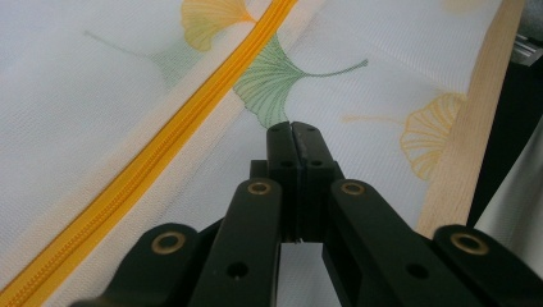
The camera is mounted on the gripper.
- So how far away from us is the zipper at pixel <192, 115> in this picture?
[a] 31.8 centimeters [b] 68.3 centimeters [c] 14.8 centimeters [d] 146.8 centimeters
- [c]
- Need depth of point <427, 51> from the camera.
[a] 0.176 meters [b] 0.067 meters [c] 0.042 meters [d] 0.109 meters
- [a]
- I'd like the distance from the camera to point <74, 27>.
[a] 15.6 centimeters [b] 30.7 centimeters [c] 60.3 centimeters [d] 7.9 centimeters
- [a]
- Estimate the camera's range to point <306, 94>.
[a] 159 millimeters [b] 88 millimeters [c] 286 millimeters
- [a]
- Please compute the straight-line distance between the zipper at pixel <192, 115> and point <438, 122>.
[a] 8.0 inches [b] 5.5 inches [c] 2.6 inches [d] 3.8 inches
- [b]
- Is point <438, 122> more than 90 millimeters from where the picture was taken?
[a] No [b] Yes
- [b]
